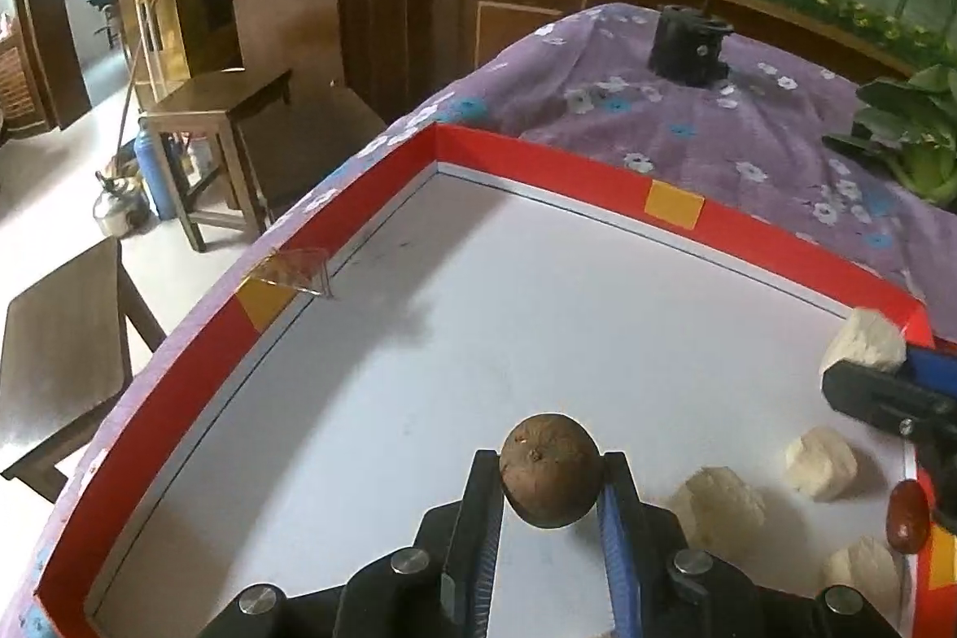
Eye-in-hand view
If the arm on the image's left takes whichever of the two is further left, which does it take, the leafy plant at (917, 128) or the round brown fruit at (551, 466)?
the round brown fruit
Pushing it away from the image centre, which direction does the leafy plant at (917, 128) go: right or left?
right
A gripper starting at the camera moves straight at a fixed speed. Which of the leafy plant at (917, 128) or the round brown fruit at (551, 466) takes more time to reach?
the leafy plant
